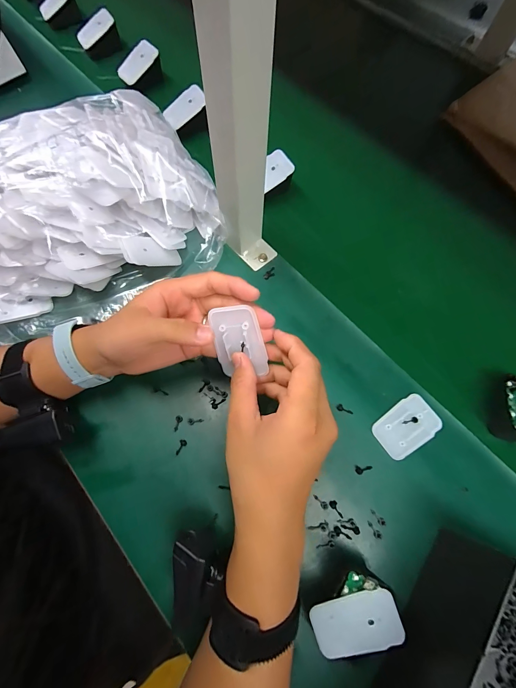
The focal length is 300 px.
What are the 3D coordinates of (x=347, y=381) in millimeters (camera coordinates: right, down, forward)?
(98, 42, 342)

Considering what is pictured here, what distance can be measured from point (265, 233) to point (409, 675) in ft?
1.56

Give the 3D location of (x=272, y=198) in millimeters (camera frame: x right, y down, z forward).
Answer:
(17, -204, 421)

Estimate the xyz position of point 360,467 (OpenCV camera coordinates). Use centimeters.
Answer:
(10.3, 12.7, 31.5)

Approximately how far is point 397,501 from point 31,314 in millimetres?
466

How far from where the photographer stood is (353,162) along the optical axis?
437 mm

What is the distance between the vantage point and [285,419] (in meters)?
0.20

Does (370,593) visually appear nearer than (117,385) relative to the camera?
Yes

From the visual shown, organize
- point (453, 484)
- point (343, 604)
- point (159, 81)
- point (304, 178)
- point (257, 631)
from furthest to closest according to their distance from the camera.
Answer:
point (159, 81), point (304, 178), point (453, 484), point (343, 604), point (257, 631)

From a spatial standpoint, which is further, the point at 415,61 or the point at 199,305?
the point at 415,61

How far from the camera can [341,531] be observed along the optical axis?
0.30 meters

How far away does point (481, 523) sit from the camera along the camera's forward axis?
298mm

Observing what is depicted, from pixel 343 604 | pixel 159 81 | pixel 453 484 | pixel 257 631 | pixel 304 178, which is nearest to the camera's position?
pixel 257 631

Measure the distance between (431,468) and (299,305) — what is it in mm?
222

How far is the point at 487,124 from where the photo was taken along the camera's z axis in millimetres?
442

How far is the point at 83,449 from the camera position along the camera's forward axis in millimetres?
311

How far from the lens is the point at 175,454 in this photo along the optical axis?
31.5 cm

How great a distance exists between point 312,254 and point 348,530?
34.3cm

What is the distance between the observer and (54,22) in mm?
532

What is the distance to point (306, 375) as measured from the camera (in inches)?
8.25

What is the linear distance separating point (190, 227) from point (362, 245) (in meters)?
0.24

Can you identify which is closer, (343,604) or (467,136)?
(343,604)

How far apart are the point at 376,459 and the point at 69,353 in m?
0.32
